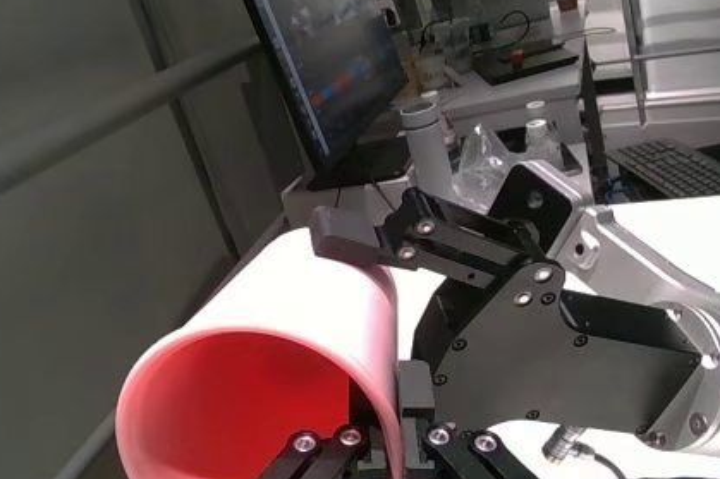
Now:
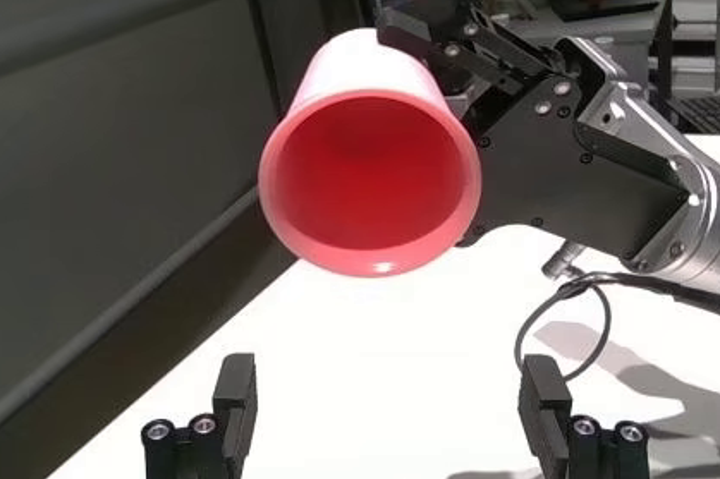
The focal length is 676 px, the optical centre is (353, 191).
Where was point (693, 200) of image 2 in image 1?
[706, 361]
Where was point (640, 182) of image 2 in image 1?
[645, 354]
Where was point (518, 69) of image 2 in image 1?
[486, 260]
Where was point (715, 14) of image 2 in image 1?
[628, 53]
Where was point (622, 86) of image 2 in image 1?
[591, 212]
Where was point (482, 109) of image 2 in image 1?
[449, 297]
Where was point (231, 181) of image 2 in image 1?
[177, 297]
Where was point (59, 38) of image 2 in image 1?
out of view
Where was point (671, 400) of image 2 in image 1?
out of view
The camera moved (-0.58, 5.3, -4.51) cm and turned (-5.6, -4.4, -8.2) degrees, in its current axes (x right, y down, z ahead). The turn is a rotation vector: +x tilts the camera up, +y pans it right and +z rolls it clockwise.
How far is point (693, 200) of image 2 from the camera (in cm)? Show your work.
Match in image 1: (706, 361)
Lens distortion: small
Without the rotation = (706, 361) rotated by (5.6, 4.4, 8.2) degrees = (741, 351)
Disparity in y = 351 - 200 = 151 px
Pixels from centre = 351 - 191 = 160 px
Depth = (focal length * move down - pixels from centre * move ahead) / disparity = (676 * 5.3 - 160 * (-4.51)) / 151 = (3582.8 - (-721.6)) / 151 = 4304.4 / 151 = 28.5 cm
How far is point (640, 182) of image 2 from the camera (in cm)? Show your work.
Match in image 1: (645, 354)
Lens distortion: small
Without the rotation = (645, 354) rotated by (5.6, 4.4, 8.2) degrees = (679, 334)
Disparity in y = 334 - 182 = 152 px
Pixels from centre = 334 - 191 = 143 px
Depth = (focal length * move down - pixels from centre * move ahead) / disparity = (676 * 5.3 - 143 * (-4.51)) / 152 = (3582.8 - (-644.93)) / 152 = 4227.73 / 152 = 27.8 cm
